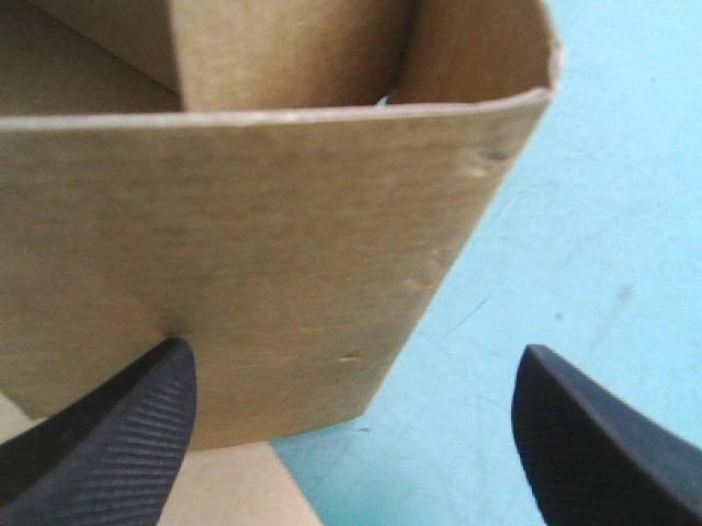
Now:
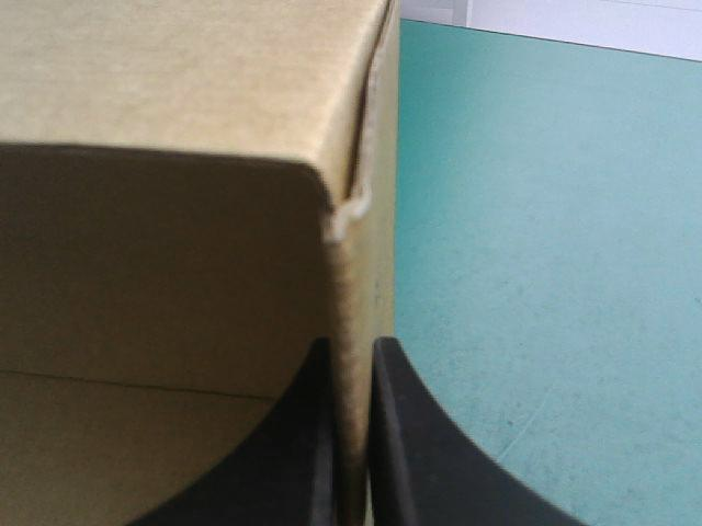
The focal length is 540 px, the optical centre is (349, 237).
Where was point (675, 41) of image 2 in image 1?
out of view
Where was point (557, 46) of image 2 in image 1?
out of view
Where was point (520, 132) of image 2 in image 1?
out of view
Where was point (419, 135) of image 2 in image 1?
out of view
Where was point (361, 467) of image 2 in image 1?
on the gripper
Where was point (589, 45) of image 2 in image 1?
out of view
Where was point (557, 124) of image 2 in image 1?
out of view
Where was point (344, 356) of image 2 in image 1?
moved
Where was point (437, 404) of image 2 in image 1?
on the gripper
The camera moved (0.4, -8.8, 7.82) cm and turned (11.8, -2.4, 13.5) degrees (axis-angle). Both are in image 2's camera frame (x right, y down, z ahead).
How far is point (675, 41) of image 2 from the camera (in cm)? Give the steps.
In image 1: out of view, so can't triangulate
Depth ≈ 37.5 cm
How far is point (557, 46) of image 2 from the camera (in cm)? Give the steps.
In image 1: out of view, so can't triangulate
Depth ≈ 38.0 cm
